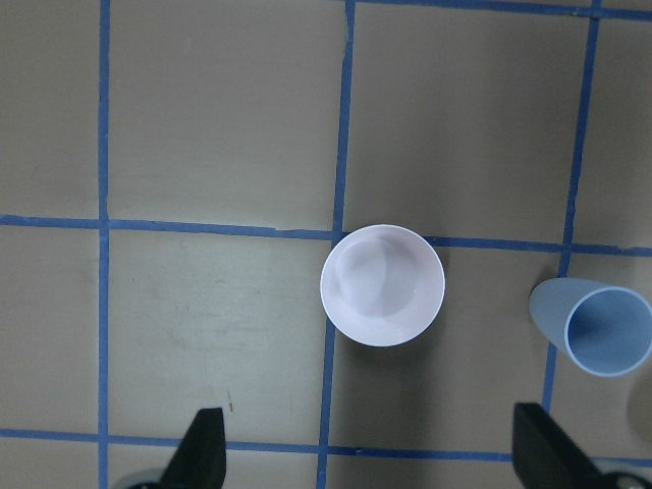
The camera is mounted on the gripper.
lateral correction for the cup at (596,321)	right
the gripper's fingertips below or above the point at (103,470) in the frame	above
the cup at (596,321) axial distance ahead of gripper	12 in
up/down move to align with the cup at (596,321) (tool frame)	2 in down
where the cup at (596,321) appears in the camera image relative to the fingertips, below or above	above
